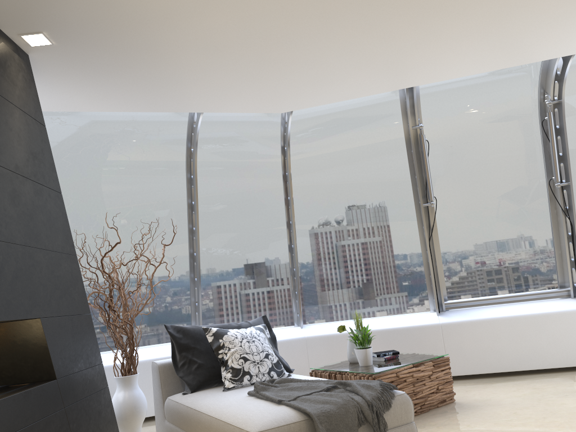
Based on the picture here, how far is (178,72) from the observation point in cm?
385

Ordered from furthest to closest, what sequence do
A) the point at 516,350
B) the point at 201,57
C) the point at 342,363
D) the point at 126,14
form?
the point at 516,350 > the point at 342,363 > the point at 201,57 > the point at 126,14

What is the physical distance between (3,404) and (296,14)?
9.31ft

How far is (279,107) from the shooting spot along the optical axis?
4.79 m

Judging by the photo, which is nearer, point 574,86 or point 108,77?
point 108,77

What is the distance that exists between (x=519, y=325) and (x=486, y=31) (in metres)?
3.18

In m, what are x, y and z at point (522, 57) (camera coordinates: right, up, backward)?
(2.02, 1.37, -4.29)

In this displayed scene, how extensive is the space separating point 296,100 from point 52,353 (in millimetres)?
2921

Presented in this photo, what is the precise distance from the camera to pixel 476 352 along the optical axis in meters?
5.42

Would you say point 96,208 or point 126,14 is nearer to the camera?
point 126,14

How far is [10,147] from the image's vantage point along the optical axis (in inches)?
117

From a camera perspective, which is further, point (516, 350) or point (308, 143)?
point (308, 143)

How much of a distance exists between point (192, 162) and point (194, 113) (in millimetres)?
591

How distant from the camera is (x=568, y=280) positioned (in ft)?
18.2

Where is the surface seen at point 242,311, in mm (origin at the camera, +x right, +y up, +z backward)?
(-559, -1176, -6153)

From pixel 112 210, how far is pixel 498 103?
14.5ft

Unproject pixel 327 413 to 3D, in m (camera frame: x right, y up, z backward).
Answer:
(0.23, -1.13, -2.86)

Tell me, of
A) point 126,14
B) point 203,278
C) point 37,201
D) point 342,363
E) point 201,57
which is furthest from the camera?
point 203,278

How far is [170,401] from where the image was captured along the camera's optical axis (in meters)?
4.02

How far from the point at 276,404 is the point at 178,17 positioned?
250cm

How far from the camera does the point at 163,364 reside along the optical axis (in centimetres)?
431

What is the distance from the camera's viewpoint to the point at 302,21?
10.9 ft

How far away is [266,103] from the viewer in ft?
15.2
